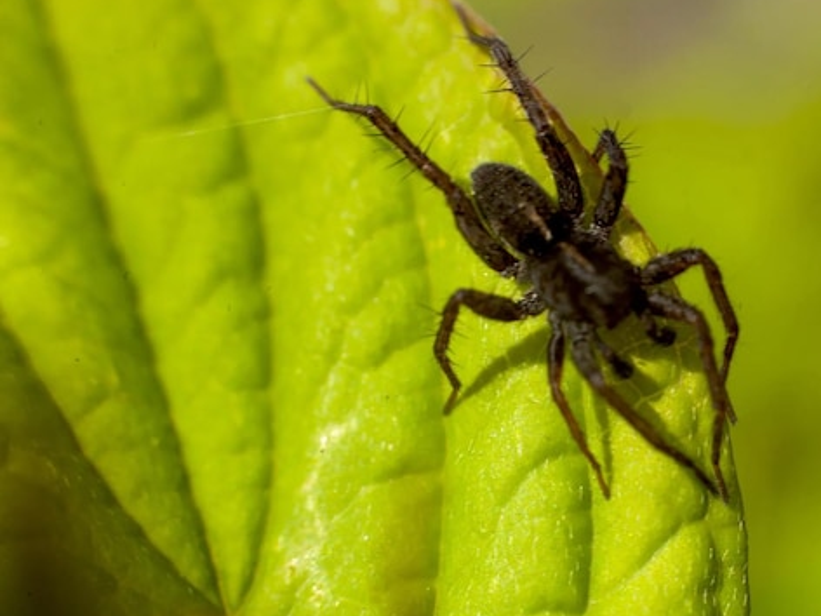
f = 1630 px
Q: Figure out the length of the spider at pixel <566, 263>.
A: About 0.6 in.
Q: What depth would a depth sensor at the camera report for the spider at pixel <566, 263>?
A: About 1.8 in.
